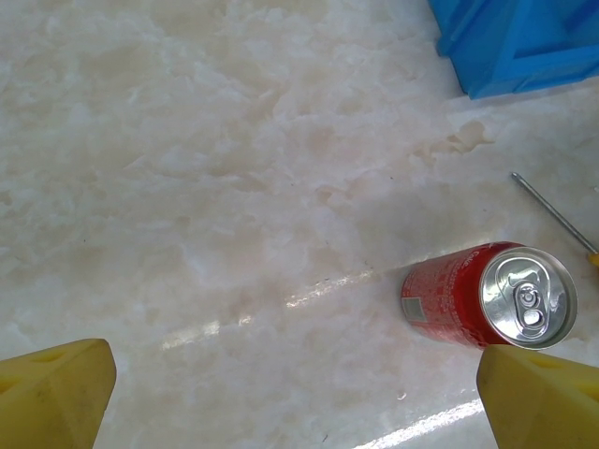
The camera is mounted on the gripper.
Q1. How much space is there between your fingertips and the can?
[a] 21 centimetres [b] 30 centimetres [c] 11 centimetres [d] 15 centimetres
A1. [d] 15 centimetres

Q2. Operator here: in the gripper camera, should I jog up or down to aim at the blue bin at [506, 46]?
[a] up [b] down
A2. [a] up

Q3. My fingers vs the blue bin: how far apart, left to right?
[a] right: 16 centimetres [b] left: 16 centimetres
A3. [a] right: 16 centimetres

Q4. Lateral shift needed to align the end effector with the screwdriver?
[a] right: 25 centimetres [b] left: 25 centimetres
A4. [a] right: 25 centimetres

